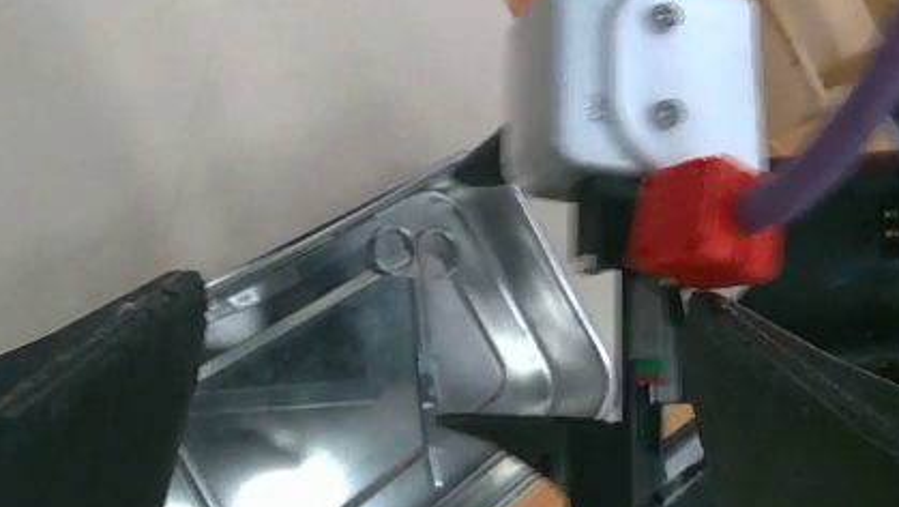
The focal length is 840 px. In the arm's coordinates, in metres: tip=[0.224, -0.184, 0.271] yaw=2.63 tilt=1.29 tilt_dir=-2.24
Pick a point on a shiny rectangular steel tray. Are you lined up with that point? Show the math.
Shiny rectangular steel tray: pixel (322, 499)
Going straight down, the gripper lands at: (154, 423)
Error right in the picture ~ 0.082 m
Error up in the picture ~ -0.027 m
Picture right, in the arm's axes = (cos(yaw), sin(yaw)) = (cos(2.63), sin(2.63)) = (-0.872, 0.490)
Picture up, in the arm's axes = (-sin(yaw), cos(yaw)) = (-0.490, -0.872)
Move = error right * picture right + error up * picture up = 0.082 * (-0.872, 0.490) + (-0.027) * (-0.490, -0.872) = (-0.058, 0.064) m
New position = tip + move = (0.224, -0.184) + (-0.058, 0.064) = (0.166, -0.120) m
Length of the move = sqrt((-0.058)**2 + 0.064**2) = 0.086 m
Lined up (within 0.02 m)? 0.086 >= 0.02, so no
